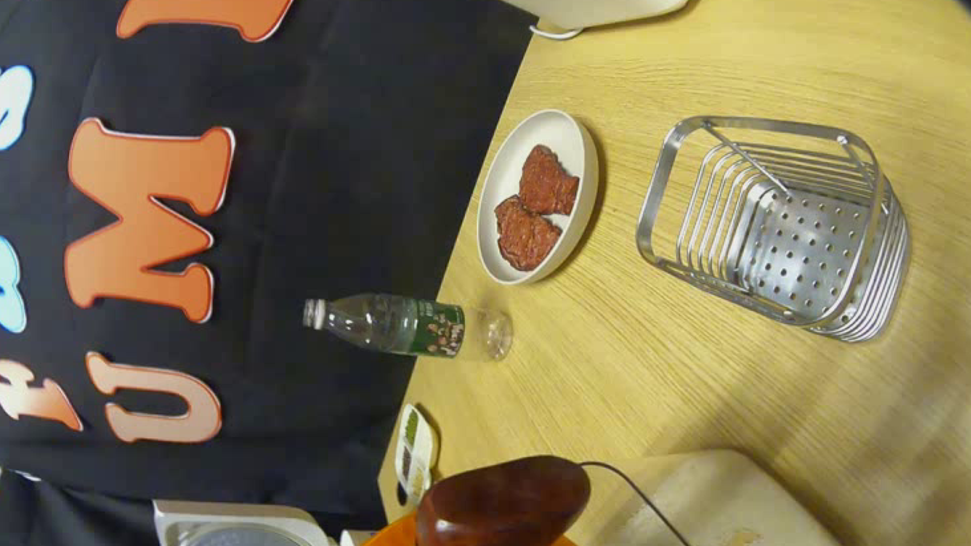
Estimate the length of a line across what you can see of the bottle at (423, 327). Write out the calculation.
True size ~ 21.1 cm
Edge pixels: (305, 310), (510, 341)
Size in pixels = sqrt((510 - 305)**2 + (341 - 310)**2) = 207 px
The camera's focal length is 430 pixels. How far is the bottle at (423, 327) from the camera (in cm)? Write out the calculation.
Distance = focal length * true size / size in pixels = 430 * 21.1 / 207 = 43.8 cm
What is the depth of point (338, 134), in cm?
56.9
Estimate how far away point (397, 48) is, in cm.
51.6
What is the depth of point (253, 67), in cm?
47.0
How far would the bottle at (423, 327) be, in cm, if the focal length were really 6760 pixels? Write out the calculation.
Distance = focal length * true size / size in pixels = 6760 * 21.1 / 207 = 689.1 cm
